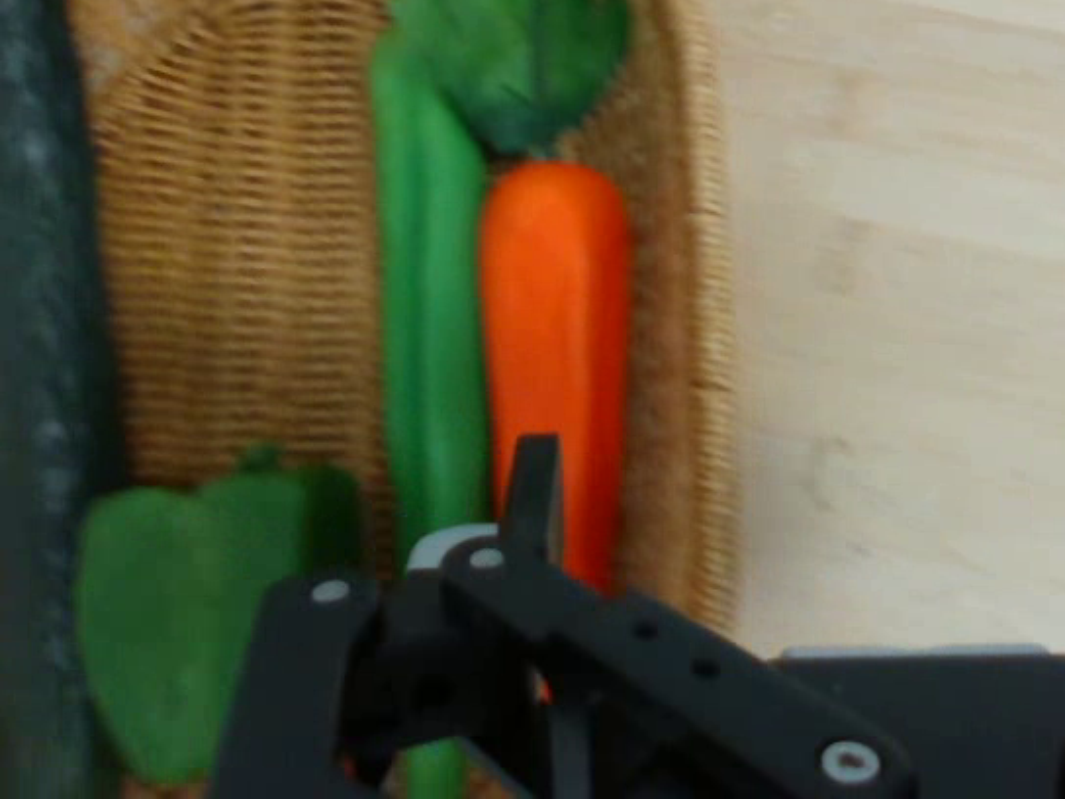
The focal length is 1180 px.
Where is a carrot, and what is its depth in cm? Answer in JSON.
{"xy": [555, 351], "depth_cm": 32.4}
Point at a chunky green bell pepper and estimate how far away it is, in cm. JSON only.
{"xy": [186, 615], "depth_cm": 29.4}
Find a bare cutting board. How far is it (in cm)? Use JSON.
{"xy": [938, 251], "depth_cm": 36.2}
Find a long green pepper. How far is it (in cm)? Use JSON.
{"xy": [433, 331], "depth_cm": 33.3}
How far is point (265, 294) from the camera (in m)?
0.372
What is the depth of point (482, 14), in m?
0.322
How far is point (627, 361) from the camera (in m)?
0.341
